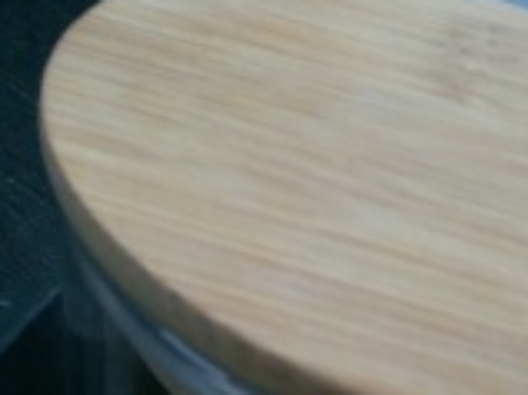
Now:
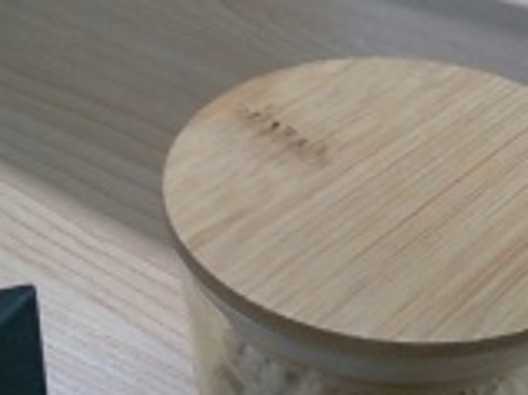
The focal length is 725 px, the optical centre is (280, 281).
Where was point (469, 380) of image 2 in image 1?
on the gripper
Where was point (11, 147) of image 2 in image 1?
out of view
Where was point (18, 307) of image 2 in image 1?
on the gripper
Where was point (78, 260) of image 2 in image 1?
out of view
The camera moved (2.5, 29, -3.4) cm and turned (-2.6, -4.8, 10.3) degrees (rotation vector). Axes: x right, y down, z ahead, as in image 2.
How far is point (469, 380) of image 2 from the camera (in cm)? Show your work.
In image 1: it moves with the camera, so can't triangulate
Estimated depth ≈ 8.9 cm
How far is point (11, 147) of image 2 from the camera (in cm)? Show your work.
In image 1: out of view, so can't triangulate
Estimated depth ≈ 25.6 cm
